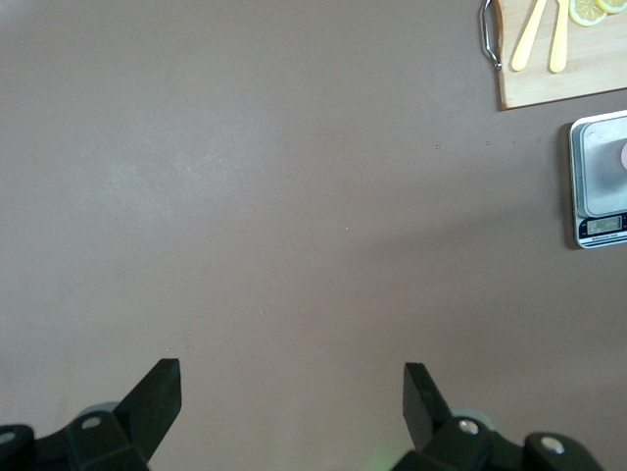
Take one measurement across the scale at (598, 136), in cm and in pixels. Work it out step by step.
Real size ≈ 20.2 cm
Edges: (598, 116), (598, 246)
Size in the image = 246 - 116 = 130 px
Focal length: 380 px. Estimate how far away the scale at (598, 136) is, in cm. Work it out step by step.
Distance = focal length · real size / size in the image = 380 · 20.2 / 130 = 59.0 cm
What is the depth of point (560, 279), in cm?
63.3
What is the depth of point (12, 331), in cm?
63.3
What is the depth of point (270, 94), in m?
0.575
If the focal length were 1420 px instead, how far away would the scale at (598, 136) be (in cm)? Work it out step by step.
Distance = focal length · real size / size in the image = 1420 · 20.2 / 130 = 220.6 cm
